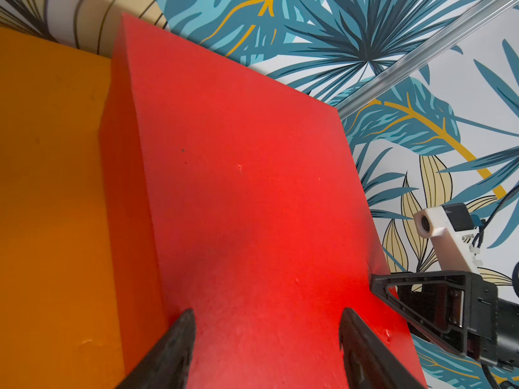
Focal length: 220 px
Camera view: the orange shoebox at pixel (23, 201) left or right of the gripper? left
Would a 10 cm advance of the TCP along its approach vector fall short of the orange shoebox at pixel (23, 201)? no
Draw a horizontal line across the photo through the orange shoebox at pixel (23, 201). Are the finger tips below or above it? below
